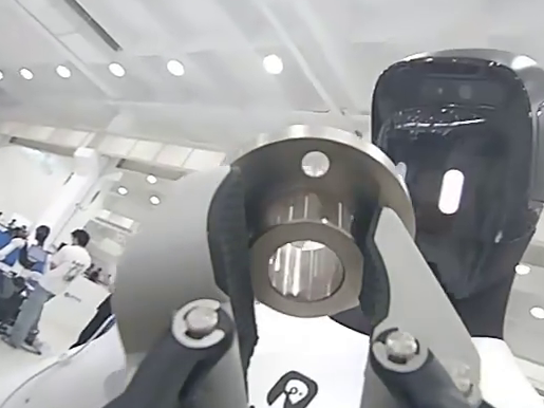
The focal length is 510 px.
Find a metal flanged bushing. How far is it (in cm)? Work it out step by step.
Location: (312, 183)
Edges: (251, 230), (411, 207)
Apparent size = sqrt((411 - 251)^2 + (230 - 207)^2) = 162 px
Physical size: about 4.2 cm
Distance from the camera = focal length * physical size / apparent size = 510 * 4.2 / 162 = 13.2 cm
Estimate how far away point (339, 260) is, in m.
0.130
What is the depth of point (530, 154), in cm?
40.2
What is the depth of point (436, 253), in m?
0.436
